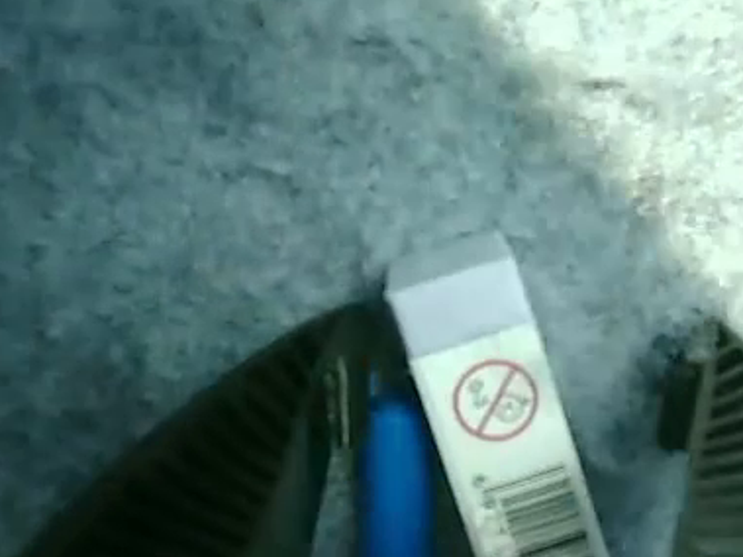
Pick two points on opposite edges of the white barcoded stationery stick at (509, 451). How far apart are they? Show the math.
Physical size: about 1.5 cm
Endpoints: (445, 473), (569, 431)
Apparent size = sqrt((569 - 445)^2 + (473 - 431)^2) = 131 px
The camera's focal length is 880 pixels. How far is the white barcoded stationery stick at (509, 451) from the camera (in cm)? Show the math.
Distance = focal length * physical size / apparent size = 880 * 1.5 / 131 = 10.1 cm
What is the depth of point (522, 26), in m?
0.11
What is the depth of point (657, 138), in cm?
11.4
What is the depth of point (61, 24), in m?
0.11
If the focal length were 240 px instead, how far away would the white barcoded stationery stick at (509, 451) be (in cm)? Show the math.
Distance = focal length * physical size / apparent size = 240 * 1.5 / 131 = 2.7 cm
